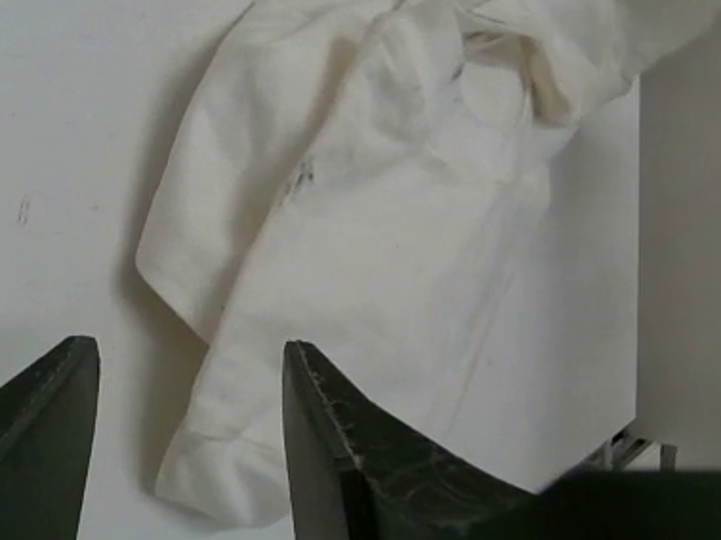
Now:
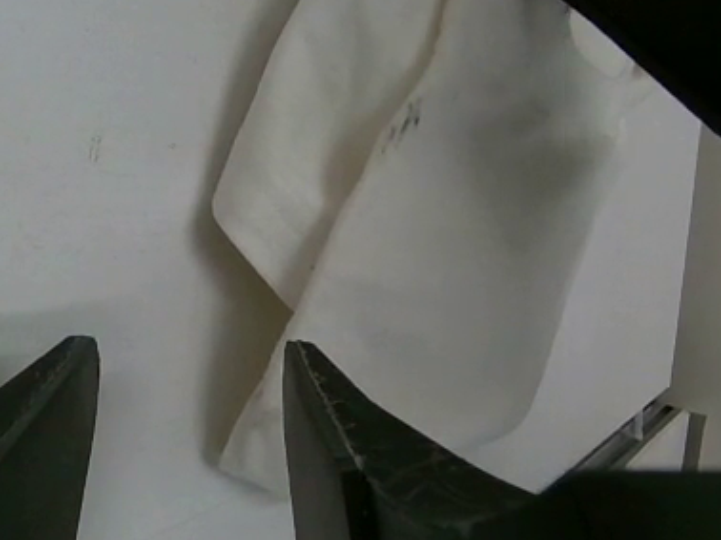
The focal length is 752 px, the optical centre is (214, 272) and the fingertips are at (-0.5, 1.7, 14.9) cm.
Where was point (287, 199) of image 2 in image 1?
[199, 248]
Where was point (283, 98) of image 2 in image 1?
[191, 162]
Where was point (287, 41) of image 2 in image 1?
[192, 113]
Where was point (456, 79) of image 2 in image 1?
[349, 138]
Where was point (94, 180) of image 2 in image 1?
[24, 239]
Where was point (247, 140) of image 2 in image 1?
[162, 200]
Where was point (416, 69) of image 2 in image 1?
[310, 132]
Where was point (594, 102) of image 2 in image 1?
[490, 153]
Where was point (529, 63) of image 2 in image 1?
[421, 123]
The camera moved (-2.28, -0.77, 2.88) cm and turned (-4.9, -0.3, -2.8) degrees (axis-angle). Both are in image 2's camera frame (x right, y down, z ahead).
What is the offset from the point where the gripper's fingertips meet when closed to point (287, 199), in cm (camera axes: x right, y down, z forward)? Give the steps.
Match in image 1: (199, 248)
Lens distortion: small
With the camera's turn undone = (199, 248) rotated by (4.9, 0.3, 2.8) degrees = (206, 183)
Disparity in x = 206 - 287 = -81 px
Pixels from centre = 206 - 214 = -8 px
Depth = (focal length · move right - pixels from centre · move ahead) / disparity = (752 · (-2.28) - (-8) · 2.88) / (-81) = (-1714.56 - (-23.04)) / (-81) = -1691.52 / (-81) = 20.9 cm
Right of the camera = (x - centre x) · depth / focal length = (287 - 214) · 20.9 / 752 = 2.0 cm
Down from the camera = (y - centre y) · depth / focal length = (199 - 272) · 20.9 / 752 = -2.0 cm
Offset = (right, down, depth) - fingertips = (2.0, -2.0, 20.9) - (-0.5, 1.7, 14.9) = (2.5, -3.7, 6.0) cm
Between the fingers? no
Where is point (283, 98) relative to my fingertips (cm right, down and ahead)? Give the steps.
Match in image 1: (191, 162)
Lens distortion: small
With the camera's turn undone = (191, 162) rotated by (4.9, 0.3, 2.8) degrees = (202, 94)
Disparity in x = 202 - 283 = -81 px
Pixels from centre = 202 - 214 = -12 px
Depth = (focal length · move right - pixels from centre · move ahead) / disparity = (752 · (-2.28) - (-12) · 2.88) / (-81) = (-1714.56 - (-34.56)) / (-81) = -1680 / (-81) = 20.7 cm
Right of the camera = (x - centre x) · depth / focal length = (283 - 214) · 20.7 / 752 = 1.9 cm
Down from the camera = (y - centre y) · depth / focal length = (98 - 272) · 20.7 / 752 = -4.8 cm
Offset = (right, down, depth) - fingertips = (1.9, -4.8, 20.7) - (-0.5, 1.7, 14.9) = (2.4, -6.5, 5.8) cm
Between the fingers? no
